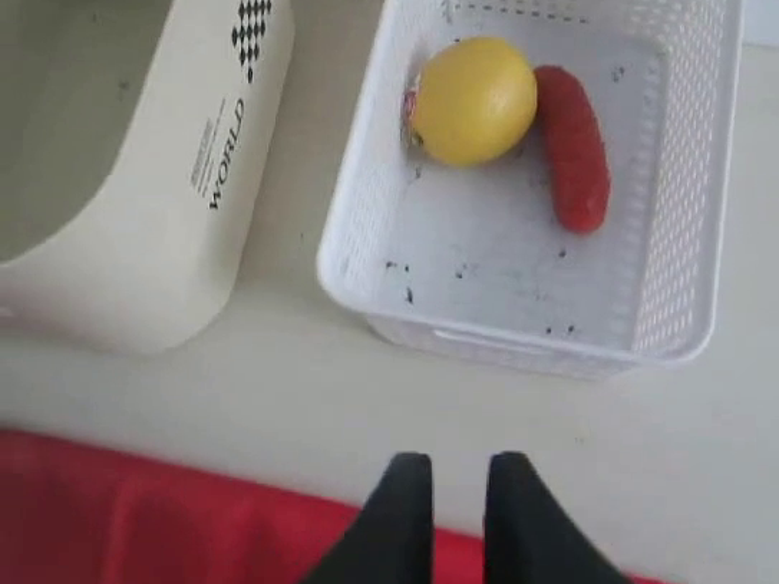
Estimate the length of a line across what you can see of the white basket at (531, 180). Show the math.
Real size ≈ 14.5 cm
Edges: (346, 152), (723, 189)
Size in pixels = sqrt((723 - 346)^2 + (189 - 152)^2) = 379 px
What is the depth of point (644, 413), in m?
0.33
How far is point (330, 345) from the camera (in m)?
0.34
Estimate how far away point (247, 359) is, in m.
0.34
